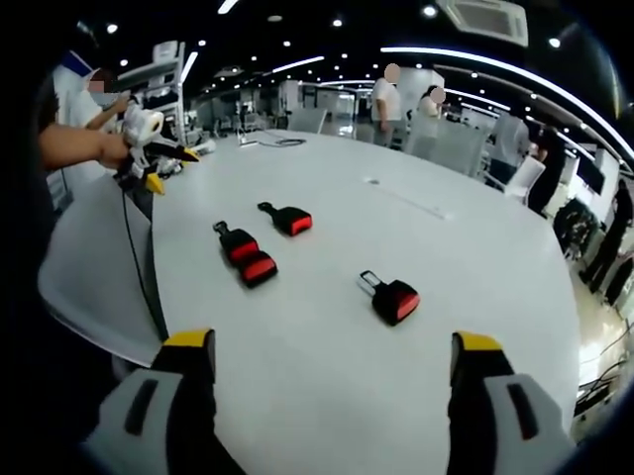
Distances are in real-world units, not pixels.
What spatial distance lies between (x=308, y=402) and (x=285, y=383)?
0.101ft

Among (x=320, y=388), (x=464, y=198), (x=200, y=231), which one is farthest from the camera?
(x=464, y=198)

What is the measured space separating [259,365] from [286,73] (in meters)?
7.68

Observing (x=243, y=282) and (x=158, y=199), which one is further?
(x=158, y=199)

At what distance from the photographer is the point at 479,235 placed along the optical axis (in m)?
0.41

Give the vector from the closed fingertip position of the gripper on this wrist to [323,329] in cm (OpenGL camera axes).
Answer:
(-0.4, -4.0, -10.5)

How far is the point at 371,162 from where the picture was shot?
32.15 inches

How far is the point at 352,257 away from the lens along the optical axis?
0.34 meters

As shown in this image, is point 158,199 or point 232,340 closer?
point 232,340

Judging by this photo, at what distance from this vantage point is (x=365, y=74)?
475.7 centimetres

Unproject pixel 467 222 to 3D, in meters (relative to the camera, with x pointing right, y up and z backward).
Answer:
(0.375, 0.052, -0.455)

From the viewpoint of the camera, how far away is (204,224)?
402 mm

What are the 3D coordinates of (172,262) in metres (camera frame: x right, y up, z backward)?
(-0.269, -0.037, -0.303)

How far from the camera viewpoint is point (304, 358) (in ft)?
0.65

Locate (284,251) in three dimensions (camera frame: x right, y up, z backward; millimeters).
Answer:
(-63, -16, -339)

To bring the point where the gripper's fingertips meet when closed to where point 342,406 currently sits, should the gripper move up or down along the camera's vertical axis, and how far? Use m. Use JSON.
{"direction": "down", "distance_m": 0.097}

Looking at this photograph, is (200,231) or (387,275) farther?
(200,231)

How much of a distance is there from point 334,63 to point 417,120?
6290 mm

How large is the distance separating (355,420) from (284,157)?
890 mm

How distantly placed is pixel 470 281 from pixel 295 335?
0.962ft

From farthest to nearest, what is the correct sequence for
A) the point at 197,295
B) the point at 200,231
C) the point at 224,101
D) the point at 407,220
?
1. the point at 224,101
2. the point at 407,220
3. the point at 200,231
4. the point at 197,295

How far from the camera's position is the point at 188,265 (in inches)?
11.81

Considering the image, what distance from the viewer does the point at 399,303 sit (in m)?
0.23

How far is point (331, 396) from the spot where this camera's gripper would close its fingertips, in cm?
9.8

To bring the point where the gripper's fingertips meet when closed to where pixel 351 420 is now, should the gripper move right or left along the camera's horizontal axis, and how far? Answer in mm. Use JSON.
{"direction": "right", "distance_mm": 22}

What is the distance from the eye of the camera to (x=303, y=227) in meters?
0.38

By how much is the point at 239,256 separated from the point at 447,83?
6.98 m
